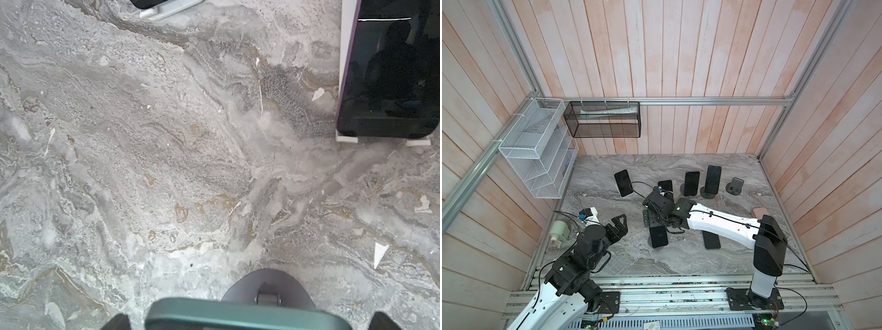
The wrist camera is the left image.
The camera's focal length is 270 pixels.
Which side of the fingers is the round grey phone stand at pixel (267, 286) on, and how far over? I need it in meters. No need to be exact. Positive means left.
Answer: -0.02
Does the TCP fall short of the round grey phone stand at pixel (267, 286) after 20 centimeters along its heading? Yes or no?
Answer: no
